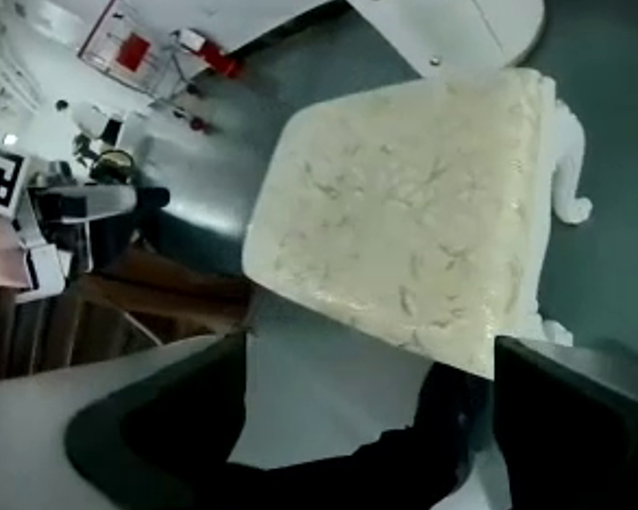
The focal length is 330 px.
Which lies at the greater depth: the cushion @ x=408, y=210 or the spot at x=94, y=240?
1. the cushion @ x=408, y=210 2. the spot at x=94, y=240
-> 2
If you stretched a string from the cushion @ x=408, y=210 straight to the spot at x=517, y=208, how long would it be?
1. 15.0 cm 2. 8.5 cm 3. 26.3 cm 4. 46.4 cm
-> 2
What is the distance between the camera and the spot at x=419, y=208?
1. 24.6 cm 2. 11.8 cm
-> 1
